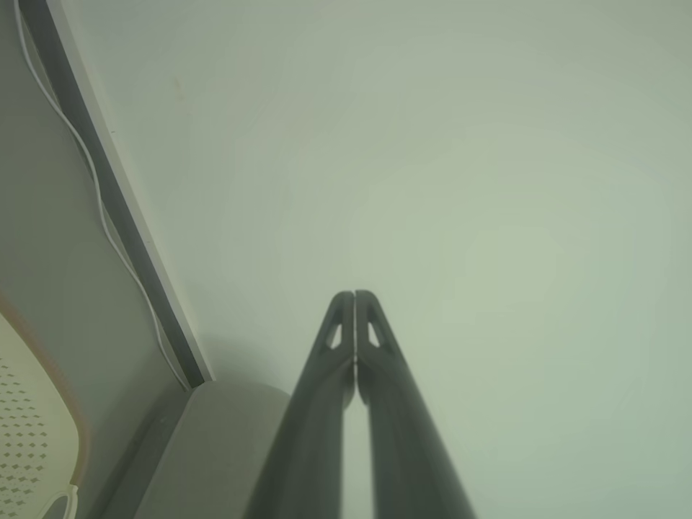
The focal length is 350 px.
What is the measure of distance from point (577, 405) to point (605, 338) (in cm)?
22.8

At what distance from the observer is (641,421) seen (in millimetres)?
872

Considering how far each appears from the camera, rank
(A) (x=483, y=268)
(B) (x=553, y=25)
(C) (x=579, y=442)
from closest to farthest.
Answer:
(B) (x=553, y=25), (A) (x=483, y=268), (C) (x=579, y=442)

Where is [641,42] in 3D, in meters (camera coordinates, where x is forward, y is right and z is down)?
(0.514, 0.464, -0.343)

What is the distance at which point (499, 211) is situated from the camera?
65.7cm

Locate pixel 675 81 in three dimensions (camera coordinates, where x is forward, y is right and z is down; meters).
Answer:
(0.534, 0.543, -0.296)

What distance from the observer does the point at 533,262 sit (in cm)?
70.2

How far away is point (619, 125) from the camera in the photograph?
1.879 feet

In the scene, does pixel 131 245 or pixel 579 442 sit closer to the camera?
pixel 131 245

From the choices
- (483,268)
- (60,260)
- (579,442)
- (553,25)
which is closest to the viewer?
(553,25)

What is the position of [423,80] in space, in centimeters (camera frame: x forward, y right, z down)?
(56.5, 12.6, -28.9)

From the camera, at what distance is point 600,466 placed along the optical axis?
962 millimetres

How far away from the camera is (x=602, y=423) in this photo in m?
0.890

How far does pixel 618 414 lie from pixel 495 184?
2.509ft

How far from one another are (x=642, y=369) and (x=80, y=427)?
1136mm

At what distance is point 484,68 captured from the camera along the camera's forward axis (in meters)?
0.550

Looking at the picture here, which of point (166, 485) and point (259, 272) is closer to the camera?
point (166, 485)

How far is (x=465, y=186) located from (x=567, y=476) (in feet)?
3.323

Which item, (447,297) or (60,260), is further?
(447,297)

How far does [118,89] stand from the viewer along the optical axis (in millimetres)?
608

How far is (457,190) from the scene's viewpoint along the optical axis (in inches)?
25.40

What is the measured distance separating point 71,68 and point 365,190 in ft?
1.750

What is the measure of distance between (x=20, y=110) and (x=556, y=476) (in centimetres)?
155.6
